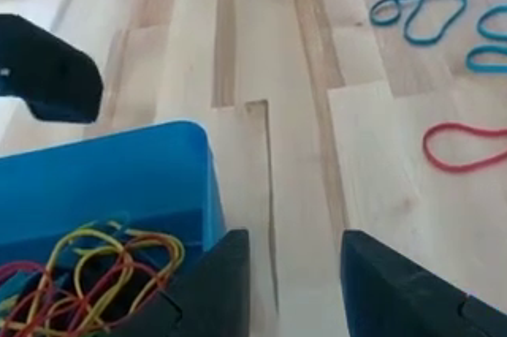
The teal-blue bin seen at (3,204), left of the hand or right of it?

Left

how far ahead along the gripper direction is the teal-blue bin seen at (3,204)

7.6 in

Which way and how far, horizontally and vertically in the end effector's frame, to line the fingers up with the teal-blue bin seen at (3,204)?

Left 6.4 in, down 3.0 in

